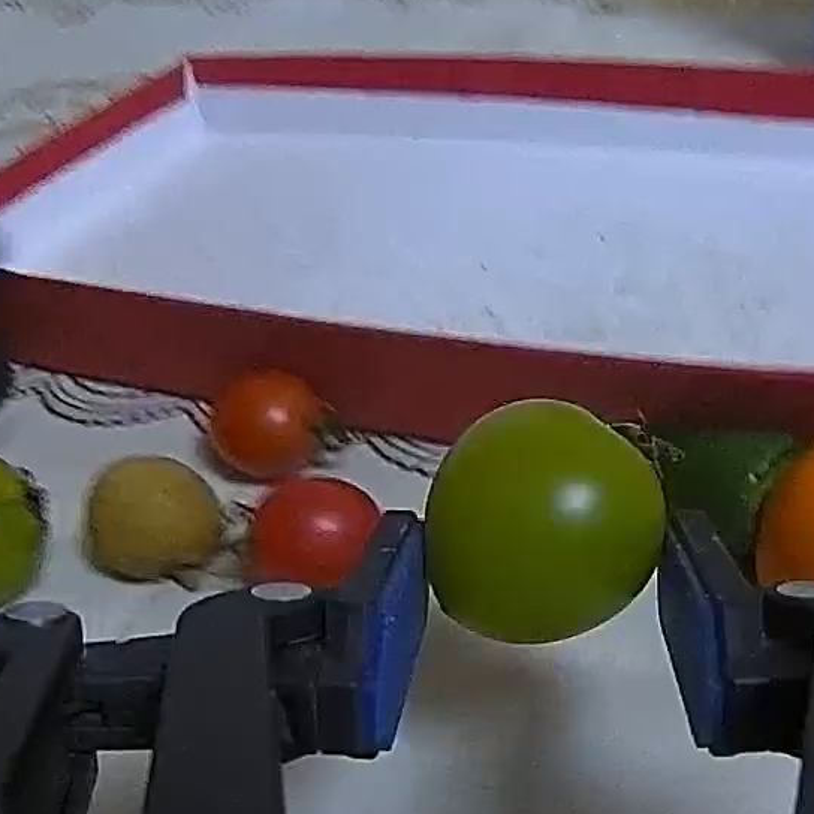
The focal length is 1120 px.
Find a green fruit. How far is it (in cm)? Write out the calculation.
Position in the image: (540, 533)
Opposite edges: (544, 401), (544, 641)
Size in the image = 641 − 401 = 240 px
Real size ≈ 3.0 cm
Depth = focal length × real size ÷ size in the image = 1120 × 3.0 ÷ 240 = 14.0 cm
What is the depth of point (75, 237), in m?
0.385
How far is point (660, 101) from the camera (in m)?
0.405
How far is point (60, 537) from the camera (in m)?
0.238
